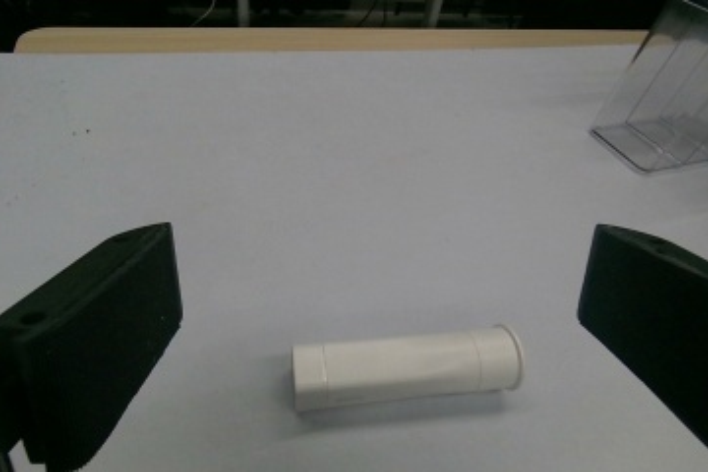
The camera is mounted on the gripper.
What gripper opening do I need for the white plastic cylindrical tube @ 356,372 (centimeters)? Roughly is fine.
2
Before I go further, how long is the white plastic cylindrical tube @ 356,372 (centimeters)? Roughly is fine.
9
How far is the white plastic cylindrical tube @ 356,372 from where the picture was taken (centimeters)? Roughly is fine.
16
